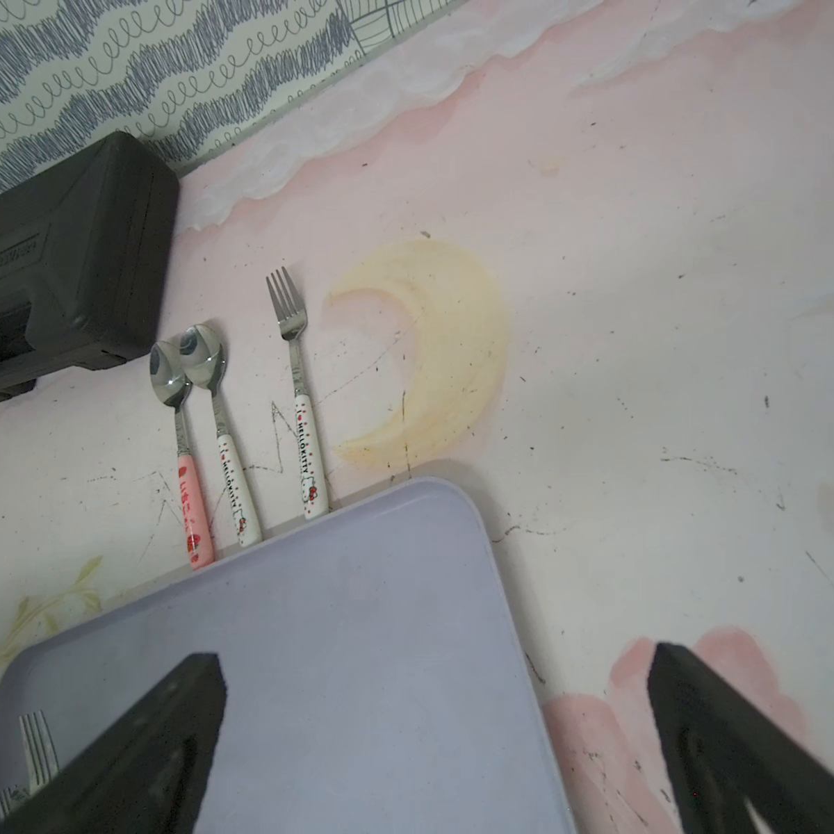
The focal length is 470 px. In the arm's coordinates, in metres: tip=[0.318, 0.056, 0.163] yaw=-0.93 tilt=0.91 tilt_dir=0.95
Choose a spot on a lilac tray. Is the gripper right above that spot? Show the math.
Lilac tray: pixel (383, 731)
Going straight down, the gripper lands at: (547, 641)
Gap right in the image: about -0.085 m
Gap up in the image: about -0.041 m
Image right, in the arm's axes = (cos(yaw), sin(yaw)) = (cos(-0.93), sin(-0.93)) = (0.598, -0.802)
Image up, in the arm's axes = (-sin(yaw), cos(yaw)) = (0.802, 0.598)
Move = gap right * image right + gap up * image up = -0.085 * (0.598, -0.802) + (-0.041) * (0.802, 0.598) = (-0.084, 0.044) m
Goal = tip + move = (0.318, 0.056) + (-0.084, 0.044) = (0.234, 0.100) m
Length of the move = sqrt((-0.084)^2 + 0.044^2) = 0.095 m
Lined up (within 0.02 m)? 0.095 >= 0.02, so no
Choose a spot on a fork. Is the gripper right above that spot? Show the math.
Fork: pixel (291, 314)
Going straight down, the gripper lands at: (547, 641)
Gap right in the image: about -0.172 m
Gap up in the image: about 0.206 m
Image right, in the arm's axes = (cos(yaw), sin(yaw)) = (cos(-0.93), sin(-0.93)) = (0.598, -0.802)
Image up, in the arm's axes = (-sin(yaw), cos(yaw)) = (0.802, 0.598)
Move = gap right * image right + gap up * image up = -0.172 * (0.598, -0.802) + 0.206 * (0.802, 0.598) = (0.062, 0.261) m
Goal = tip + move = (0.318, 0.056) + (0.062, 0.261) = (0.380, 0.317) m
Length of the move = sqrt(0.062^2 + 0.261^2) = 0.268 m
Lined up (within 0.02 m)? 0.268 >= 0.02, so no
